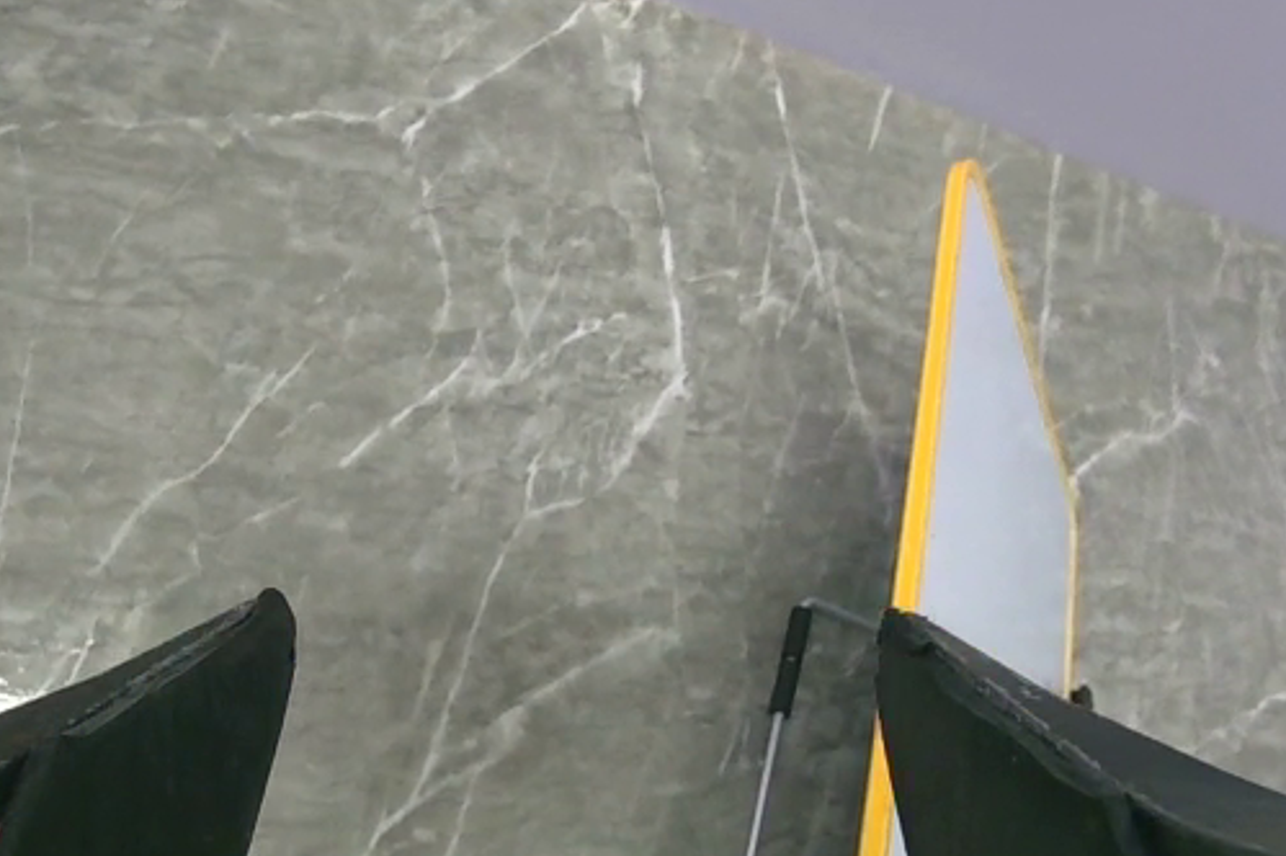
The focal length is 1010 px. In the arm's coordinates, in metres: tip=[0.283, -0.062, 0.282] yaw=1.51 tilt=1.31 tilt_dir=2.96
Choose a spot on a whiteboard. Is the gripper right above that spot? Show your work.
Whiteboard: at (990, 522)
Where the gripper would land: (311, 815)
Offset right in the image ≈ 0.212 m
Offset up in the image ≈ 0.102 m
Image right, in the arm's axes = (cos(yaw), sin(yaw)) = (cos(1.51), sin(1.51)) = (0.061, 0.998)
Image up, in the arm's axes = (-sin(yaw), cos(yaw)) = (-0.998, 0.061)
Move = offset right × image right + offset up × image up = 0.212 × (0.061, 0.998) + 0.102 × (-0.998, 0.061) = (-0.089, 0.218) m
Goal = tip + move = (0.283, -0.062) + (-0.089, 0.218) = (0.194, 0.156) m
Distance to move = √((-0.089)² + 0.218²) = 0.235 m
Lined up (within 0.02 m)? 0.235 ≥ 0.02, so no
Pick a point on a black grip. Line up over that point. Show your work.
Black grip: at (795, 643)
Where the gripper would land: (311, 815)
Offset right in the image ≈ 0.214 m
Offset up in the image ≈ 0.091 m
Image right, in the arm's axes = (cos(yaw), sin(yaw)) = (cos(1.51), sin(1.51)) = (0.061, 0.998)
Image up, in the arm's axes = (-sin(yaw), cos(yaw)) = (-0.998, 0.061)
Move = offset right × image right + offset up × image up = 0.214 × (0.061, 0.998) + 0.091 × (-0.998, 0.061) = (-0.078, 0.219) m
Goal = tip + move = (0.283, -0.062) + (-0.078, 0.219) = (0.205, 0.157) m
Distance to move = √((-0.078)² + 0.219²) = 0.232 m
Lined up to begin with (within 0.02 m)? 0.232 ≥ 0.02, so no
